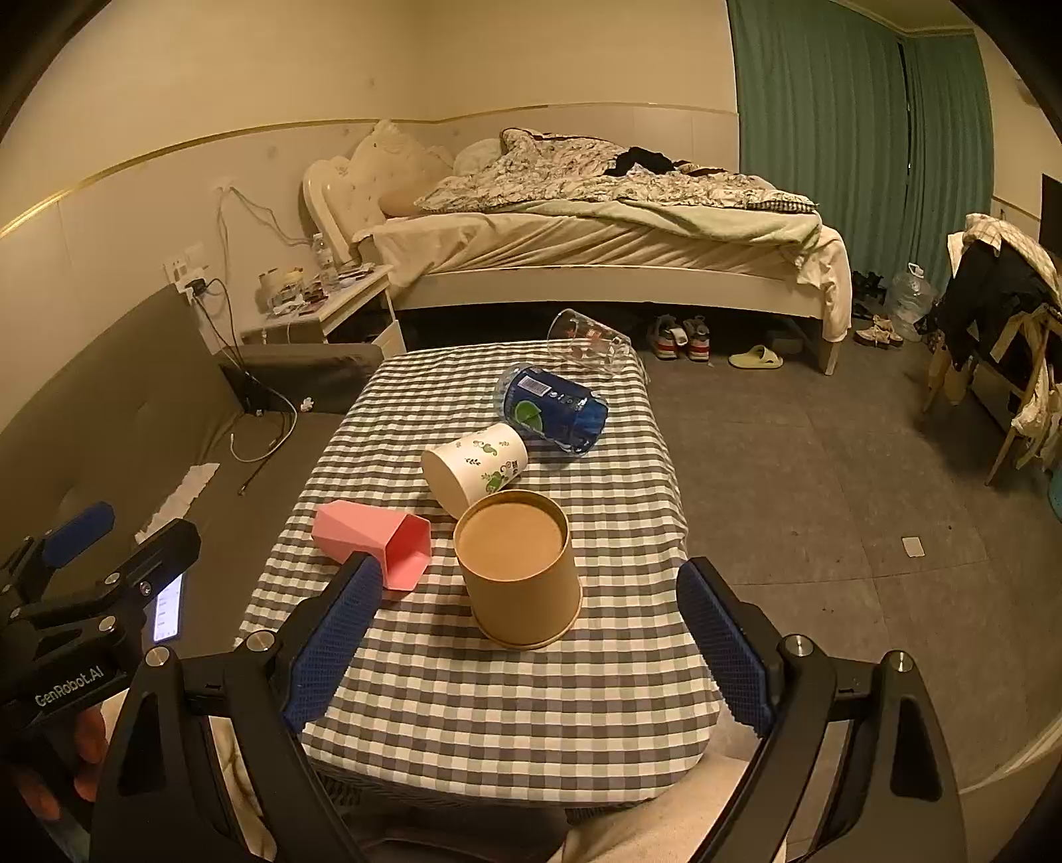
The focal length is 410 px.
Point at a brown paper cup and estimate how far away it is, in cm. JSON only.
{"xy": [514, 538], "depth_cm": 25.7}
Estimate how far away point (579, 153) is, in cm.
158.1
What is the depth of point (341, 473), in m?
0.432
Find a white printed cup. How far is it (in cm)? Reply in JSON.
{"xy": [473, 465], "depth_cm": 34.3}
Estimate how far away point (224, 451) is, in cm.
83.5
